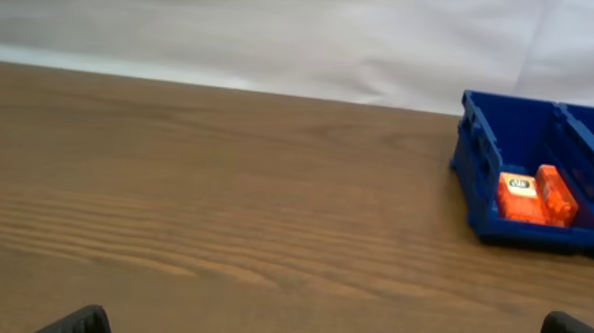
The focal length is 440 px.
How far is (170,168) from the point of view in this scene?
0.441 meters

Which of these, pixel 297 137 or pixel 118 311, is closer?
pixel 118 311

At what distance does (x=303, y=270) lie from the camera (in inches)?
13.16

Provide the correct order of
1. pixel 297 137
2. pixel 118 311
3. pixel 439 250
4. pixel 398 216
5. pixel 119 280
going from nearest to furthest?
1. pixel 118 311
2. pixel 119 280
3. pixel 439 250
4. pixel 398 216
5. pixel 297 137

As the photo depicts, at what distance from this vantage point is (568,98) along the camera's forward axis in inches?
22.26

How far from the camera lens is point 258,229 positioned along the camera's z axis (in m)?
0.372

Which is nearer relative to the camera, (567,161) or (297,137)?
(567,161)

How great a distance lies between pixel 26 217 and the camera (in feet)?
1.195

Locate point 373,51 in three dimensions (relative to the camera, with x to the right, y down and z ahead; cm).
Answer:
(9.9, -14.8, 56.8)

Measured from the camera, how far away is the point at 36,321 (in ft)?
0.925

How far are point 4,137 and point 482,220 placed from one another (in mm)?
475

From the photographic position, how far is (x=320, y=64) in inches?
23.10

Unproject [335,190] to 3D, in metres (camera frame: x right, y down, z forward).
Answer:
(0.038, 0.023, 0.430)

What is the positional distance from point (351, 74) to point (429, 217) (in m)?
0.256

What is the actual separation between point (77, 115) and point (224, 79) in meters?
0.191

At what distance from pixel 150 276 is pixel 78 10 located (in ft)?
1.415

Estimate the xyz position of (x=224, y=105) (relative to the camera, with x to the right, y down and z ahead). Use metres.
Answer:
(-0.091, -0.077, 0.570)

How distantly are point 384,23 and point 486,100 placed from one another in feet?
0.545

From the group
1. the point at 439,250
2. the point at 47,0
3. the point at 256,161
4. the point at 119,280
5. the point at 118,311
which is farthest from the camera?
the point at 47,0

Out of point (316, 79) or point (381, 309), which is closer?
point (381, 309)

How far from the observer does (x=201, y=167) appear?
0.447 m

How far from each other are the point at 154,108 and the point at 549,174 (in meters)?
0.442

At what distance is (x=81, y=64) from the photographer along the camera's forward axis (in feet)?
2.071
